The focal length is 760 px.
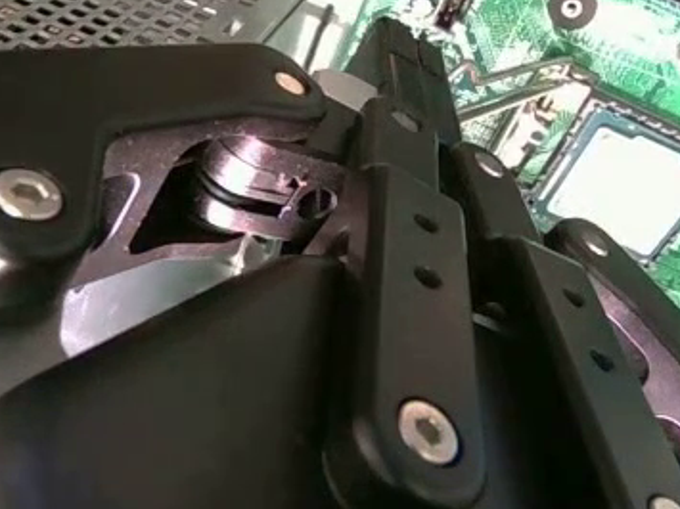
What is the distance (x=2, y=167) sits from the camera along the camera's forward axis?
0.250ft

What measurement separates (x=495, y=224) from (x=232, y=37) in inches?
2.56

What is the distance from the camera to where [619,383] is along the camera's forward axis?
0.090m

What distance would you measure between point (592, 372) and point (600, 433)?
1.0cm

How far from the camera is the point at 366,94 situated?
143 millimetres

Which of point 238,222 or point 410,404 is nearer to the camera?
point 410,404

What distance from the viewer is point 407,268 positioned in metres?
0.090

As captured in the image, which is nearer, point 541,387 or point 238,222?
point 541,387

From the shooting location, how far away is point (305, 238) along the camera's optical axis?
12.7cm

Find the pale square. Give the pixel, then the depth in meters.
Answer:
(638, 180), 0.207 meters

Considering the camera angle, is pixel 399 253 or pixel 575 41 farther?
pixel 575 41

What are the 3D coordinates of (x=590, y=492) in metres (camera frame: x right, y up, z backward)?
(0.025, -0.024, -0.077)

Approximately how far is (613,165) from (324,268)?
5.43 inches

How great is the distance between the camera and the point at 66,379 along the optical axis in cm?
6.7

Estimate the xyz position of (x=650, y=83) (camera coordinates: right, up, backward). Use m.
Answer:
(0.081, 0.045, -0.196)

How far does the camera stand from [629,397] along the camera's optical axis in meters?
0.089

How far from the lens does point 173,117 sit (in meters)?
0.097
